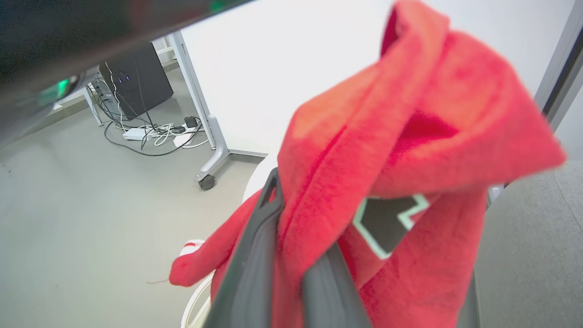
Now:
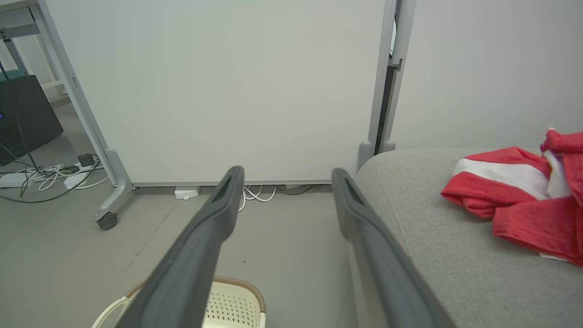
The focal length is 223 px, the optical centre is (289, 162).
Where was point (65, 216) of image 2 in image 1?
[173, 172]
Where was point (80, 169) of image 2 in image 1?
[186, 130]
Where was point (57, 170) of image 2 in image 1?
[168, 129]
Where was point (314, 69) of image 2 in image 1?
[458, 28]
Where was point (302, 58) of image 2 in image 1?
[444, 12]
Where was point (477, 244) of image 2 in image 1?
out of view
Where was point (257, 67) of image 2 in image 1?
[378, 26]
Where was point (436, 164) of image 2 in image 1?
out of view
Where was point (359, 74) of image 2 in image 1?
[528, 37]
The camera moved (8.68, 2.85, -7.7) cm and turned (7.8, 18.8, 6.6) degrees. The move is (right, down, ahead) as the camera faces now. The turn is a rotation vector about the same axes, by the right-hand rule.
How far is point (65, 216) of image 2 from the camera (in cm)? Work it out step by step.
Same point in image 1: (173, 172)
Lens distortion: too large to triangulate
Depth by eye: about 86.3 cm
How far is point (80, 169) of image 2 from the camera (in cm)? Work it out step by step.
Same point in image 1: (186, 130)
Lens distortion: too large to triangulate
Depth by eye: about 115.0 cm
